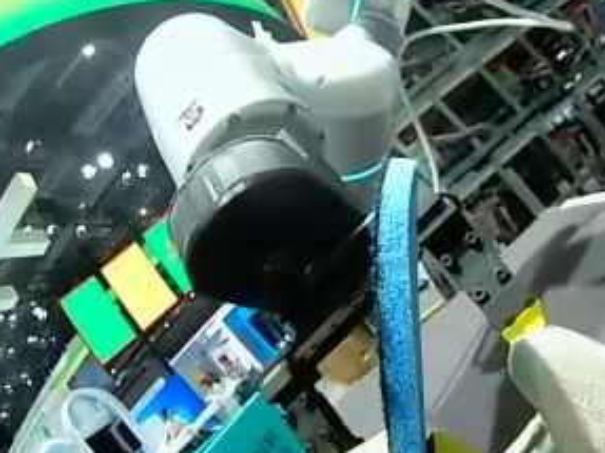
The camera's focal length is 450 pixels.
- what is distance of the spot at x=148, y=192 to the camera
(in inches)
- 250.8 inches
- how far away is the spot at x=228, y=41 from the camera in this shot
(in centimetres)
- 30.4 centimetres
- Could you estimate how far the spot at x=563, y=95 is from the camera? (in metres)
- 2.074 metres
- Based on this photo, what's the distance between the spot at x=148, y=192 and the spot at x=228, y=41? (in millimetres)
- 6483 millimetres
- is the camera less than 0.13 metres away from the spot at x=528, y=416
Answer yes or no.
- no
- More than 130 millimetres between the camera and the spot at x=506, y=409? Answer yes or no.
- yes
